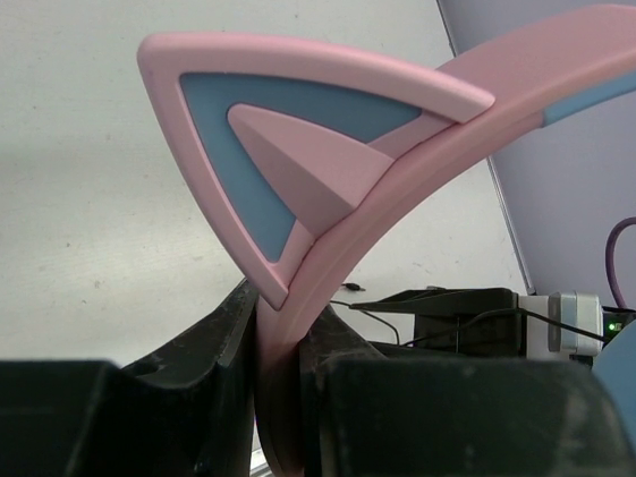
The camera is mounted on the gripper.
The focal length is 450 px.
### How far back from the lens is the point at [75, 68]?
44.0 centimeters.

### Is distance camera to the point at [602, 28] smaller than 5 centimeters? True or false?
False.

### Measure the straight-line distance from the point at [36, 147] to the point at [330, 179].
43.2 centimeters.

